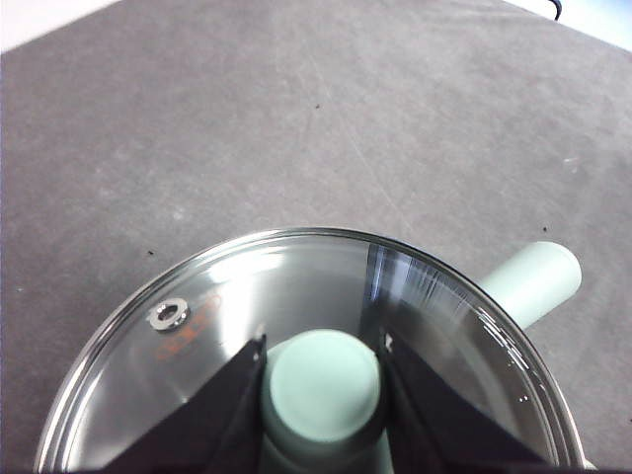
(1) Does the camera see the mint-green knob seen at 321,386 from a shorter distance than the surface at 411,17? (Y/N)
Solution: Y
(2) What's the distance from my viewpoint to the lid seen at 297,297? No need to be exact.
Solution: 17 centimeters or so.
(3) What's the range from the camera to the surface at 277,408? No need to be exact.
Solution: 9 centimeters from the camera.
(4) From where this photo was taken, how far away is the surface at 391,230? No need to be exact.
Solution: Maybe 37 centimeters.
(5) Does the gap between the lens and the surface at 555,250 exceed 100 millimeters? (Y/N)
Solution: Y
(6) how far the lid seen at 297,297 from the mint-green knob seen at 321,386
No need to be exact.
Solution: Best guess: 7 centimeters.
